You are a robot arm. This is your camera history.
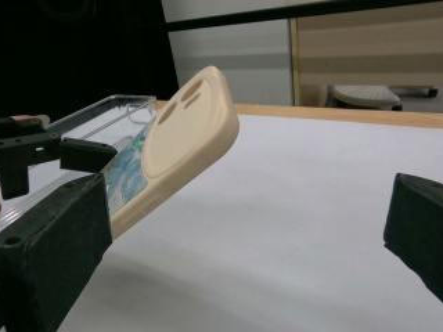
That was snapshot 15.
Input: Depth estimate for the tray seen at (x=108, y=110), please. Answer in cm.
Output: 46.5
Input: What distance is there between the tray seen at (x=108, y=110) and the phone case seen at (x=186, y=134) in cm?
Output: 35.8
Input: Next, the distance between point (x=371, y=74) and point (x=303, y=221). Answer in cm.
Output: 132.1
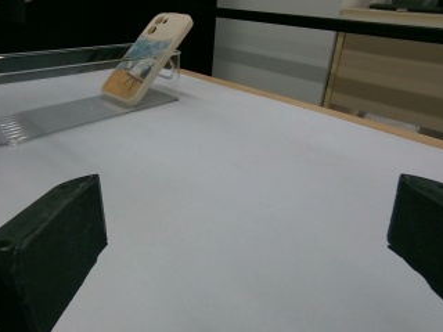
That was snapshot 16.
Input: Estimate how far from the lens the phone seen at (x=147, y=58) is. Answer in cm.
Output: 43.1
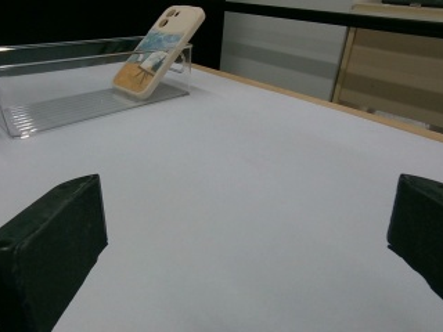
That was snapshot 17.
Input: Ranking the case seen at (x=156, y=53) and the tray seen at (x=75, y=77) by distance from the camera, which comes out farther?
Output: case
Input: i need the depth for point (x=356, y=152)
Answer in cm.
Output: 33.2
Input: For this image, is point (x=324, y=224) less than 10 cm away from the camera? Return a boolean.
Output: false
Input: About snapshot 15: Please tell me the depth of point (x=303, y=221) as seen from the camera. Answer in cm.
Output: 27.4
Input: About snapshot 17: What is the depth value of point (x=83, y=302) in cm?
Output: 15.9
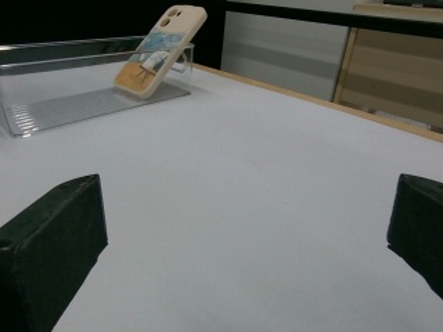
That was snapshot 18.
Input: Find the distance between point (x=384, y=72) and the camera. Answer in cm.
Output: 133.2
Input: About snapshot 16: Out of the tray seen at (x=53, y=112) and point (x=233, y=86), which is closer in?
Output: tray seen at (x=53, y=112)
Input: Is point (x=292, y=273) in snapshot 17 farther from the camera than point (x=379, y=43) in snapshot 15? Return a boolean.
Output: false
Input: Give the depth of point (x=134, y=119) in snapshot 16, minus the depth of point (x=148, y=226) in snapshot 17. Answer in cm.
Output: 18.9
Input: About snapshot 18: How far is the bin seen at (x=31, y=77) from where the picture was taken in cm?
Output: 30.8
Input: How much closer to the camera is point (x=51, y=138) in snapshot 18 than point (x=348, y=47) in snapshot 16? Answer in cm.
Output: 105.4
